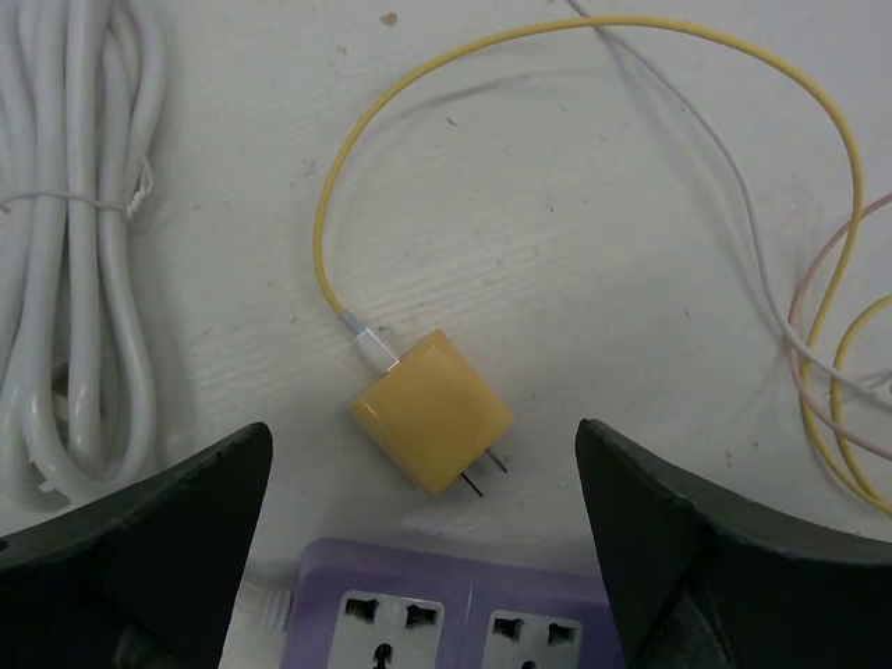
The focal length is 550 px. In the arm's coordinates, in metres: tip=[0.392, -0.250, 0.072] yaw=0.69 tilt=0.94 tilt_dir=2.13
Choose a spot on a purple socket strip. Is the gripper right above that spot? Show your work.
Purple socket strip: pixel (418, 616)
Spot straight below the gripper: (411, 421)
Error right in the image ≈ 0.003 m
Error up in the image ≈ -0.061 m
Image right, in the arm's axes = (cos(yaw), sin(yaw)) = (cos(0.69), sin(0.69)) = (0.771, 0.637)
Image up, in the arm's axes = (-sin(yaw), cos(yaw)) = (-0.637, 0.771)
Move = error right × image right + error up × image up = 0.003 × (0.771, 0.637) + (-0.061) × (-0.637, 0.771) = (0.041, -0.045) m
Goal = tip + move = (0.392, -0.250) + (0.041, -0.045) = (0.433, -0.295) m
Length of the move = √(0.041² + (-0.045)²) = 0.061 m
Lined up (within 0.02 m)? 0.061 ≥ 0.02, so no
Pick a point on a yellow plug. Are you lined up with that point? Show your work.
Yellow plug: pixel (429, 428)
Spot straight below the gripper: (411, 421)
Error right in the image ≈ 0.007 m
Error up in the image ≈ -0.003 m
Image right, in the arm's axes = (cos(yaw), sin(yaw)) = (cos(0.69), sin(0.69)) = (0.771, 0.637)
Image up, in the arm's axes = (-sin(yaw), cos(yaw)) = (-0.637, 0.771)
Move = error right × image right + error up × image up = 0.007 × (0.771, 0.637) + (-0.003) × (-0.637, 0.771) = (0.007, 0.002) m
Goal = tip + move = (0.392, -0.250) + (0.007, 0.002) = (0.399, -0.248) m
Length of the move = √(0.007² + 0.002²) = 0.007 m
Lined up (within 0.02 m)? 0.007 < 0.02, so yes
